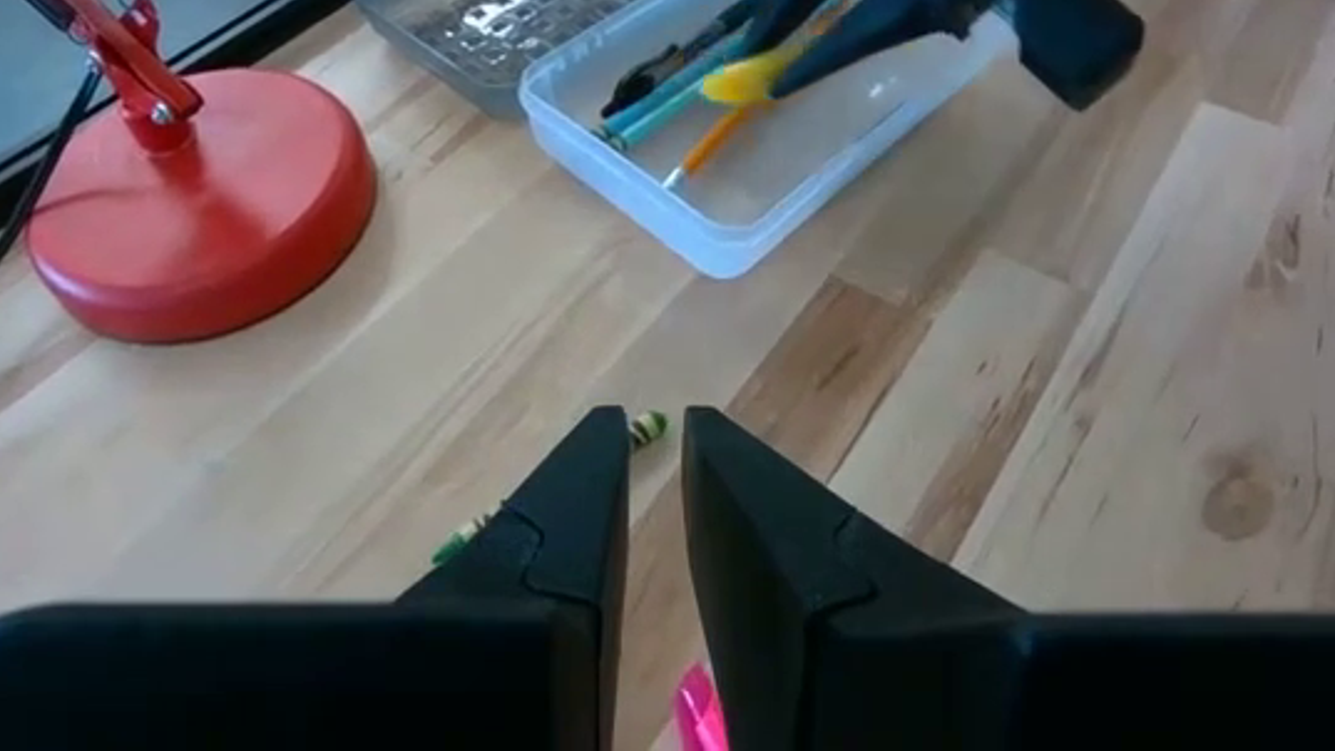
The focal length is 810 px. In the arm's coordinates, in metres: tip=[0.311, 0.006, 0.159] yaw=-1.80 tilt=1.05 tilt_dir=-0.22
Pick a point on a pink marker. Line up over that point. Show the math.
Pink marker: pixel (697, 709)
Spot straight below the gripper: (637, 730)
Gap right in the picture ≈ 0.017 m
Gap up in the picture ≈ 0.003 m
Picture right, in the arm's axes = (cos(yaw), sin(yaw)) = (cos(-1.80), sin(-1.80)) = (-0.227, -0.974)
Picture up, in the arm's axes = (-sin(yaw), cos(yaw)) = (0.974, -0.227)
Move = gap right × picture right + gap up × picture up = 0.017 × (-0.227, -0.974) + 0.003 × (0.974, -0.227) = (-0.001, -0.017) m
New position = tip + move = (0.311, 0.006) + (-0.001, -0.017) = (0.310, -0.011) m
Distance to move = √((-0.001)² + (-0.017)²) = 0.017 m
Lined up before moving (within 0.02 m)? 0.017 < 0.02, so yes
